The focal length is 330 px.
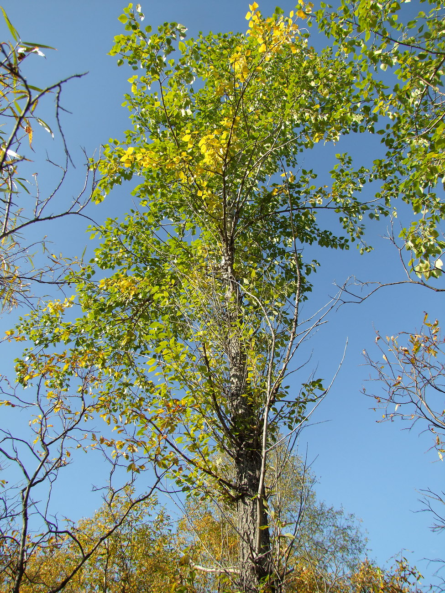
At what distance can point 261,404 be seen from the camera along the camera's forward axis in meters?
2.95

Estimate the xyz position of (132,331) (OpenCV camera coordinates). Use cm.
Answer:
(-142, 55, 522)

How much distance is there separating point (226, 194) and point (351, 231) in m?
2.92

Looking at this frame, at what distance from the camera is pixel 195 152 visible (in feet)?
14.0

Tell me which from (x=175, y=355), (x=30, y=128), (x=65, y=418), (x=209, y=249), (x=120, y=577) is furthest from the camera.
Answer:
(x=120, y=577)

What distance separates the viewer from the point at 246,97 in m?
4.62

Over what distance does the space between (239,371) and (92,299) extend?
3.01 m

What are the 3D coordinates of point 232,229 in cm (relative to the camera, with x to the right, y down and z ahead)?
(13, -85, 419)

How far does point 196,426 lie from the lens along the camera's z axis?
10.1 ft

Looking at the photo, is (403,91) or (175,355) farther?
(403,91)

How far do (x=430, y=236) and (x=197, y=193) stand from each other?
2577 millimetres

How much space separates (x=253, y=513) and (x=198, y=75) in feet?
21.3

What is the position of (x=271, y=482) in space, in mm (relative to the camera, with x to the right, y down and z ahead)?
(397, 1502, 2684)

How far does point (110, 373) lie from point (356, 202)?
4820 mm

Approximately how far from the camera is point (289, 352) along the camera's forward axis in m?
2.06

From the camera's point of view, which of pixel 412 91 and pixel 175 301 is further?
pixel 412 91

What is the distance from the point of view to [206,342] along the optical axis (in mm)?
3061

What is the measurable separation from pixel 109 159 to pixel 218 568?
16.5ft

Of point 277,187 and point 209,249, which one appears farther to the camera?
point 277,187

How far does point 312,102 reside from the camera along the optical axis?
524cm

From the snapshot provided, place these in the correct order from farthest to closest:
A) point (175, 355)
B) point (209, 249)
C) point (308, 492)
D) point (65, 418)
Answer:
point (209, 249), point (65, 418), point (175, 355), point (308, 492)

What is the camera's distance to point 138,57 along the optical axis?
380 centimetres

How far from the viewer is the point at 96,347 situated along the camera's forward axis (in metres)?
5.42
